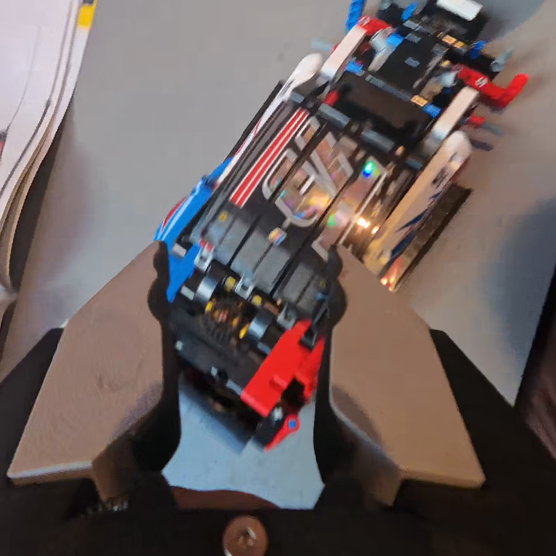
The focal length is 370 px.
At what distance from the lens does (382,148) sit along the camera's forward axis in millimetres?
181

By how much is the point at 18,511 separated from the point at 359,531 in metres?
0.050

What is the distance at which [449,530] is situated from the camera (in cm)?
5.6

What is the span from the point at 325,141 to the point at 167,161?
0.125 metres

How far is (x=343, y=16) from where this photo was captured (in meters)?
0.272

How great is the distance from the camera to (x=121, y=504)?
6.5 cm

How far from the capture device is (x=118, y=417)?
6.8 centimetres

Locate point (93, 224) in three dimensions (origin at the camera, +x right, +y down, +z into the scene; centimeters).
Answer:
(-12.7, -3.7, 24.7)

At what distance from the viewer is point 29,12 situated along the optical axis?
27.5 centimetres

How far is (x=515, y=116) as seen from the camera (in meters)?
0.258

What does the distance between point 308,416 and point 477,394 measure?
0.161 meters

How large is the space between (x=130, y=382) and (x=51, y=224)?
222 millimetres

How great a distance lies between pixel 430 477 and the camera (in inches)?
2.49

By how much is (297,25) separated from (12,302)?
0.276 m

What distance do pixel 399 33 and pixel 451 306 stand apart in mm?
164

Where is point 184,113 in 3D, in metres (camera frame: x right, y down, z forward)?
(-0.068, -0.117, 0.261)

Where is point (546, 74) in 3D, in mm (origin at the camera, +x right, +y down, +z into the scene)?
(176, -135, 263)

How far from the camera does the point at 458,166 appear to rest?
0.207 meters
